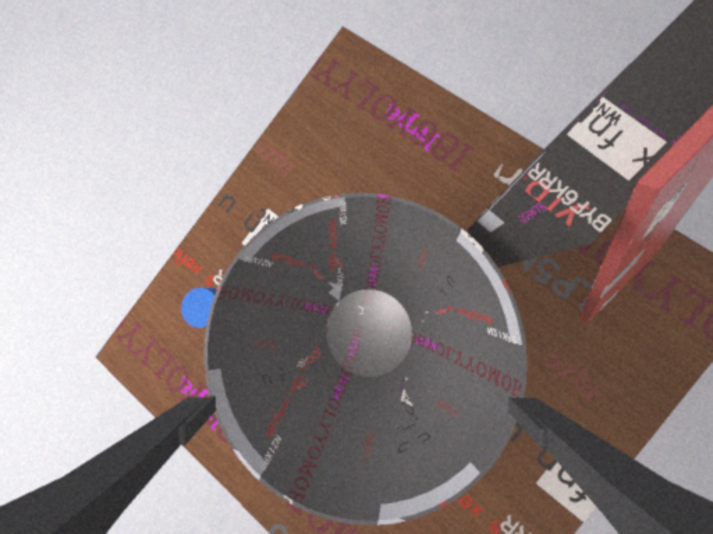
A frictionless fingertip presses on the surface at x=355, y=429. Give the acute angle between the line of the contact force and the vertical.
53°

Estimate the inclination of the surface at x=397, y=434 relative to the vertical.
35°

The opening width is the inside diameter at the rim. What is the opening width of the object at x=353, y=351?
0.18 m

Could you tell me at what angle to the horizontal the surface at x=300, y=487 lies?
70°

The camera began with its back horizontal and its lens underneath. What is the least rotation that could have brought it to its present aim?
9°

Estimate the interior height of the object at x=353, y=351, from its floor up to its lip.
0.08 m

